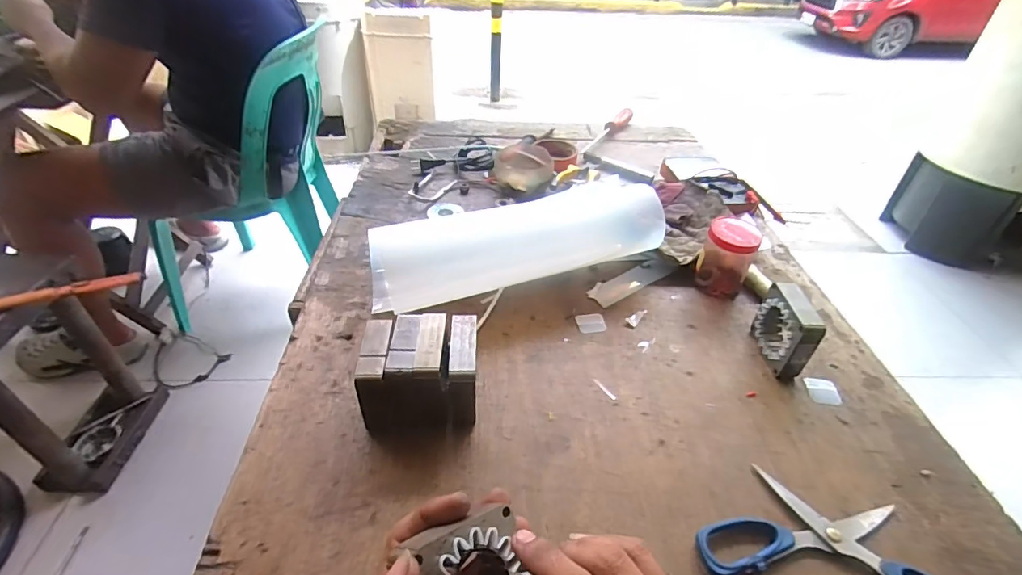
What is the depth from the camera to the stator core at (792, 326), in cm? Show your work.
Edges: (766, 296), (808, 363)
True size across the view ~ 8.2 cm
Size in pixels = sqrt((808 - 766)**2 + (363 - 296)**2) = 79 px
Focal length ~ 490 px
Depth = focal length * true size / size in pixels = 490 * 8.2 / 79 = 50.9 cm
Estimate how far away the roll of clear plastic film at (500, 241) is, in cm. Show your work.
Edges: (371, 274), (664, 214)
True size across the view ~ 36.3 cm
Size in pixels = sqrt((664 - 371)**2 + (274 - 214)**2) = 299 px
Depth = focal length * true size / size in pixels = 490 * 36.3 / 299 = 59.5 cm
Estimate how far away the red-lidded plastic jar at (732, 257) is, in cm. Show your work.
Edges: (741, 219), (710, 295)
True size across the view ~ 10.1 cm
Size in pixels = sqrt((741 - 710)**2 + (295 - 219)**2) = 82 px
Depth = focal length * true size / size in pixels = 490 * 10.1 / 82 = 60.4 cm
